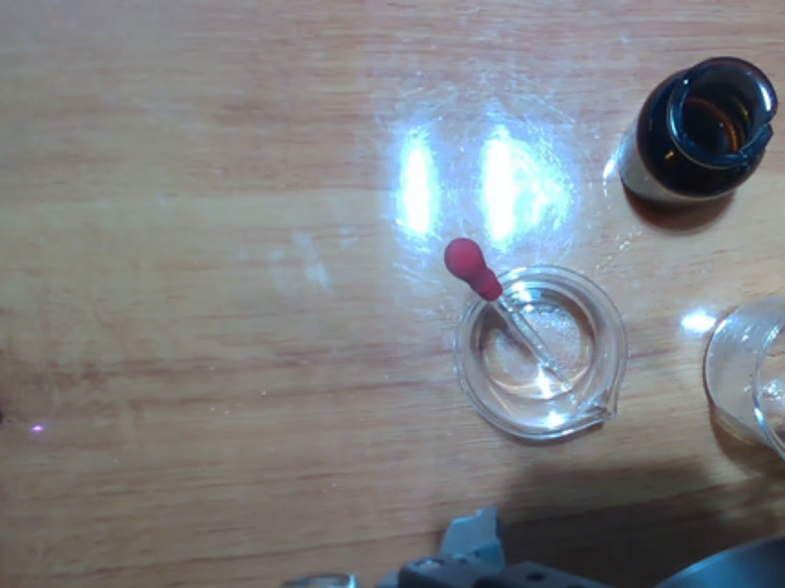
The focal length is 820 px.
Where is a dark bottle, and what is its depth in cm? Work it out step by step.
Position in the image: (698, 139)
Edges: (646, 104), (757, 163)
Apparent size = sqrt((757 - 646)^2 + (163 - 104)^2) = 126 px
Actual size ≈ 5.2 cm
Distance = focal length * actual size / apparent size = 820 * 5.2 / 126 = 33.8 cm
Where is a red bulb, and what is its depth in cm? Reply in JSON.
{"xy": [467, 266], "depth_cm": 30.3}
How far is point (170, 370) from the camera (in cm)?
42.6
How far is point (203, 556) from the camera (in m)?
0.427
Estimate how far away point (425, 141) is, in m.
0.422
